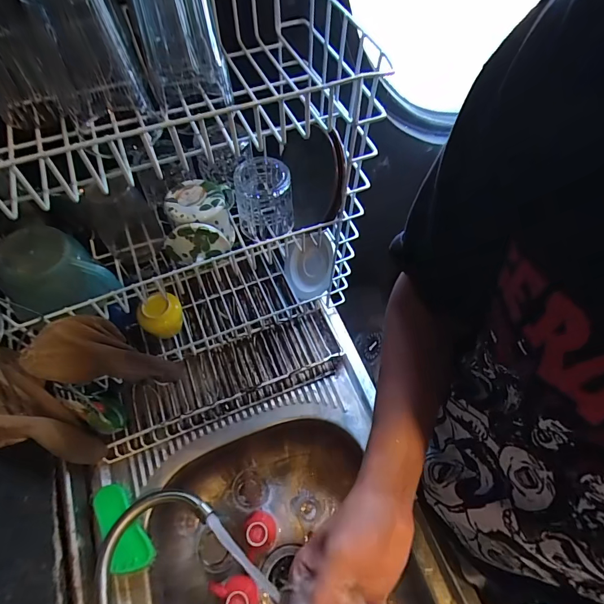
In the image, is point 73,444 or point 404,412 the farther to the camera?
point 73,444

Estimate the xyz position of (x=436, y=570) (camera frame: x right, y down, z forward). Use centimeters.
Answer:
(19.4, 38.9, 55.6)

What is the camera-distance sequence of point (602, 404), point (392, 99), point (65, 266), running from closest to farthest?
point (602, 404) → point (65, 266) → point (392, 99)

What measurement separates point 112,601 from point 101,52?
25.84 inches

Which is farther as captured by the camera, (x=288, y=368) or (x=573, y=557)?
(x=288, y=368)

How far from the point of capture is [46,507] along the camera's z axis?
1.656 feet

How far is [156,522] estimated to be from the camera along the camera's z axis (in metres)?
0.666

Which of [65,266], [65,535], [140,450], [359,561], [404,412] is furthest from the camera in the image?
[140,450]

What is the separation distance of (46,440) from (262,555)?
405 mm

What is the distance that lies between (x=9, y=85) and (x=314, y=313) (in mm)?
528

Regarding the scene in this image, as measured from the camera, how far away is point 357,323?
122.9 cm

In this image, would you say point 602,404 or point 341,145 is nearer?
point 602,404

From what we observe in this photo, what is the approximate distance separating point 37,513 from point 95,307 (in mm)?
273

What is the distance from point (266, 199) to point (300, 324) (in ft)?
0.957

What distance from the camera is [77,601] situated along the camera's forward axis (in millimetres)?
474

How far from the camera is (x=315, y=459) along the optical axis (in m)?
0.741

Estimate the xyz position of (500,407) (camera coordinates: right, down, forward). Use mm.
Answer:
(149, 79, 288)

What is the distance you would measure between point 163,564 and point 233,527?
4.88 inches

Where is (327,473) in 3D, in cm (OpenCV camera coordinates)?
(5.0, 33.4, 75.0)

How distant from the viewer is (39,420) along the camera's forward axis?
0.462 m

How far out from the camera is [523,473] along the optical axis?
0.292m

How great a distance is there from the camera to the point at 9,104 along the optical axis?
1.224 feet

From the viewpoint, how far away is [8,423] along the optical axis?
42.1 cm
